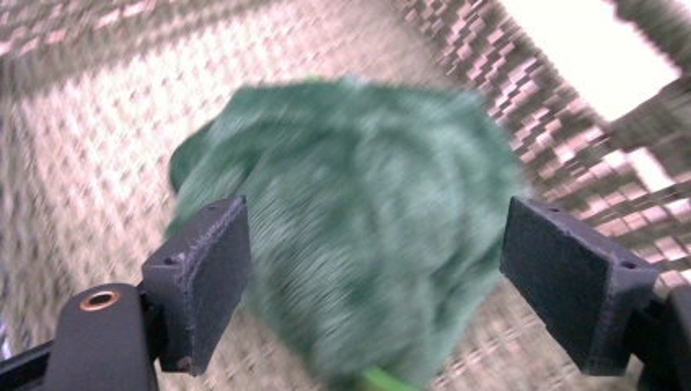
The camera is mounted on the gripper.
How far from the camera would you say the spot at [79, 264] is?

18.9 cm.

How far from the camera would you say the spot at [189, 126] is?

21.8 cm.

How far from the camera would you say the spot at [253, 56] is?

23.4 cm.

